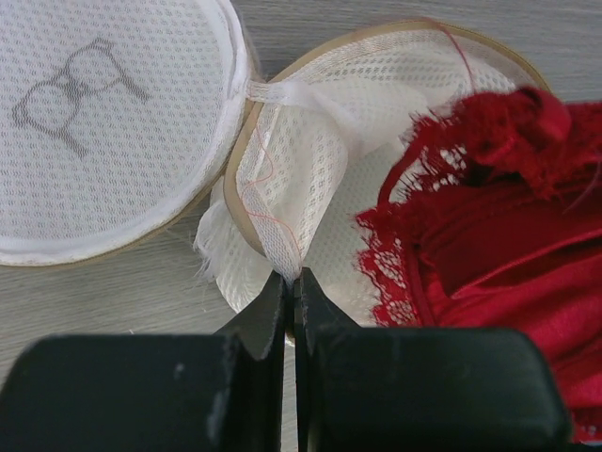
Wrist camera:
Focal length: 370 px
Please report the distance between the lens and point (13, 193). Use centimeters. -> About 16.5 centimeters from the camera.
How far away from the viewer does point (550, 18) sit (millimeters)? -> It's roughly 324 millimeters from the lens.
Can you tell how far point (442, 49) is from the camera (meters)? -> It's about 0.170 meters away.
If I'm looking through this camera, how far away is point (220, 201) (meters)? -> I'd estimate 0.168 meters.
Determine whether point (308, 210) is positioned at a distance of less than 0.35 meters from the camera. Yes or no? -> yes
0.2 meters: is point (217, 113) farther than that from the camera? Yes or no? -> no
